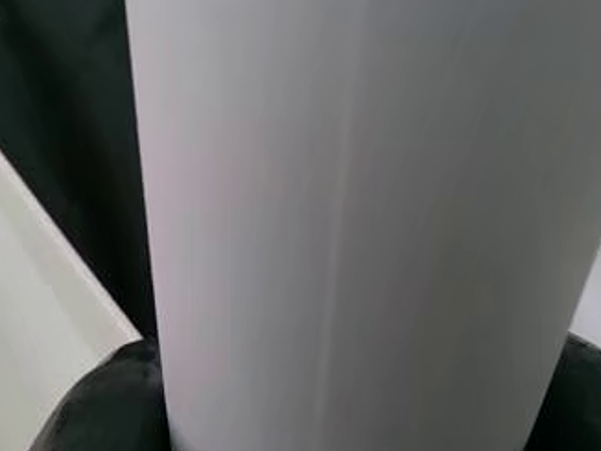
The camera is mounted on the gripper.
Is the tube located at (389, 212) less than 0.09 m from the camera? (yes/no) Yes.
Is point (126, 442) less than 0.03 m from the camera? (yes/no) No.
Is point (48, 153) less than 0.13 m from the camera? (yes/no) No.
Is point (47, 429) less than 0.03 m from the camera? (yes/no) No.
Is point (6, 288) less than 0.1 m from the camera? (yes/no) No.
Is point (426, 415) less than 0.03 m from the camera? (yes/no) No.
